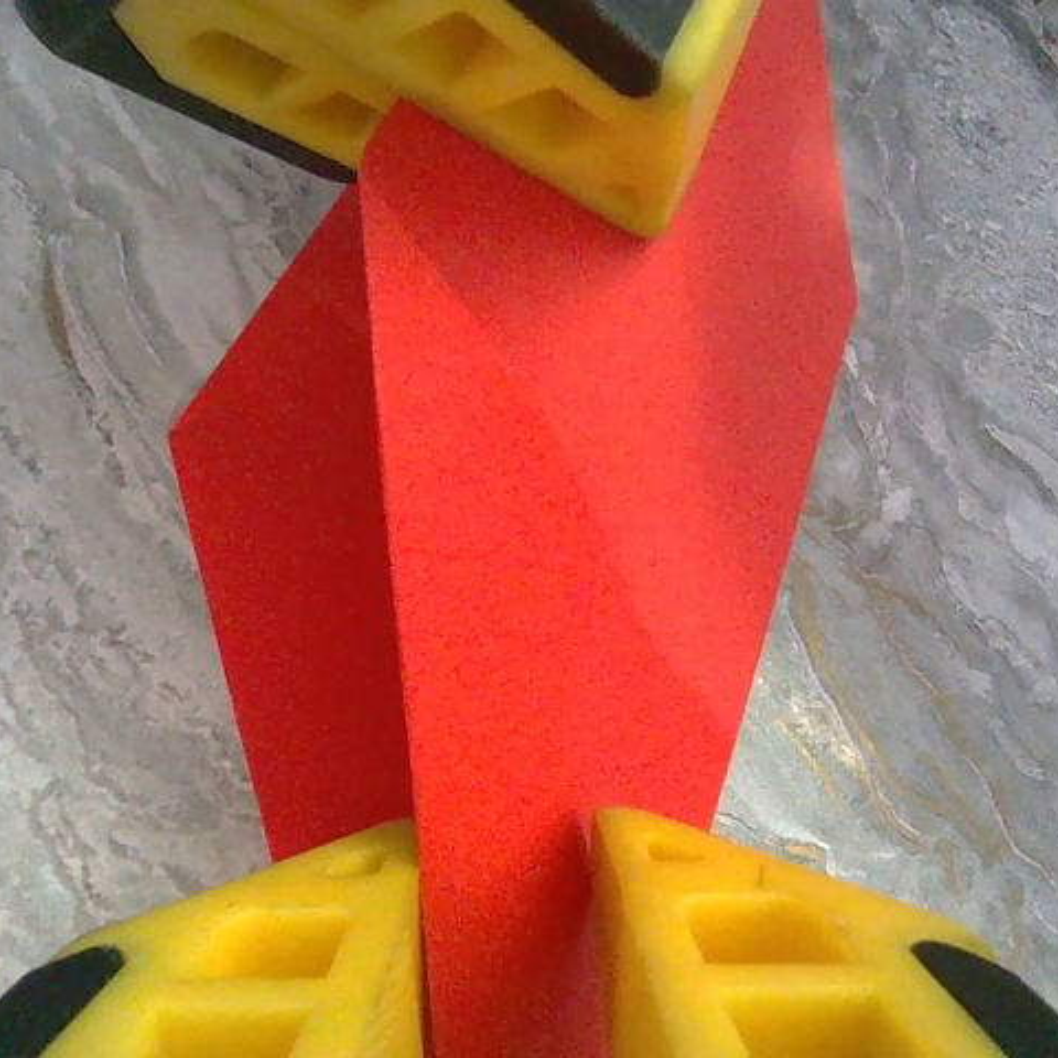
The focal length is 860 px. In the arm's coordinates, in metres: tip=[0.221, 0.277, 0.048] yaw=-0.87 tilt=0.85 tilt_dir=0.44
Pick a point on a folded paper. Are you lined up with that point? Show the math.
Folded paper: pixel (574, 508)
Where the gripper would land if it went straight down: (519, 855)
Error right in the image ≈ 0.003 m
Error up in the image ≈ 0.035 m
Image right, in the arm's axes = (cos(yaw), sin(yaw)) = (cos(-0.87), sin(-0.87)) = (0.645, -0.764)
Image up, in the arm's axes = (-sin(yaw), cos(yaw)) = (0.764, 0.645)
Move = error right × image right + error up × image up = 0.003 × (0.645, -0.764) + 0.035 × (0.764, 0.645) = (0.029, 0.020) m
Goal = tip + move = (0.221, 0.277) + (0.029, 0.020) = (0.250, 0.297) m
Distance to move = √(0.029² + 0.020²) = 0.035 m
Lined up (within 0.02 m)? 0.035 ≥ 0.02, so no
